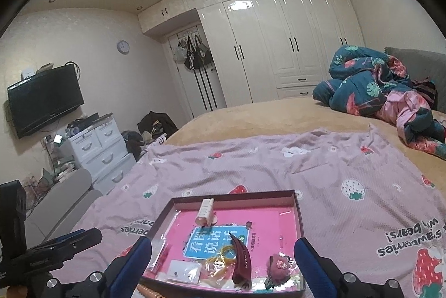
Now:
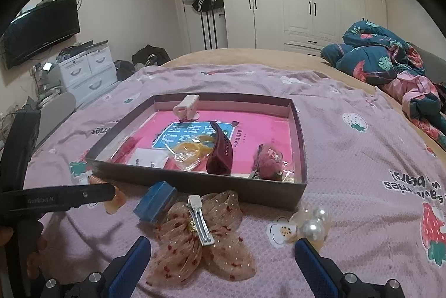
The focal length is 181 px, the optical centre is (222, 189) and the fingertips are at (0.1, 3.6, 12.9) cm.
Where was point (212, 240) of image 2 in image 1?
out of view
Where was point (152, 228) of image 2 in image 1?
out of view
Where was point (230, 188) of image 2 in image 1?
out of view
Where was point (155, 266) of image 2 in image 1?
out of view
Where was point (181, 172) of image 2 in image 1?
[215, 290]
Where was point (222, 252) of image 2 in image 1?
out of view
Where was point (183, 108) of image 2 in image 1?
[202, 217]
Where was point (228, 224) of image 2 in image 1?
out of view
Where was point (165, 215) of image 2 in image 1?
out of view
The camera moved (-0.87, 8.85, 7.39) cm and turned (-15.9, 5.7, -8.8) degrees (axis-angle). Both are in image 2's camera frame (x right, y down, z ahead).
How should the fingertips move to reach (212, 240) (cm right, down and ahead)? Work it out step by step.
Same point in image 1: out of view, so can't triangulate
Depth ≈ 13.8 cm
Right of the camera = (x - centre x) × depth / focal length = (212 - 222) × 13.8 / 181 = -0.8 cm
Down from the camera = (y - centre y) × depth / focal length = (240 - 189) × 13.8 / 181 = 3.9 cm
Offset = (right, down, depth) - fingertips = (-0.8, 3.9, 13.8) - (0.1, 3.6, 12.9) = (-0.9, 0.3, 0.9) cm
Would closing now pinch that exact spot? maybe
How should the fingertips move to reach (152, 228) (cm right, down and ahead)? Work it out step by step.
Same point in image 1: out of view, so can't triangulate
Depth ≈ 17.8 cm
Right of the camera ≈ -7.4 cm
Down from the camera ≈ 4.1 cm
Offset = (right, down, depth) - fingertips = (-7.4, 4.1, 17.8) - (0.1, 3.6, 12.9) = (-7.5, 0.5, 4.9) cm
Would closing now pinch that exact spot? no
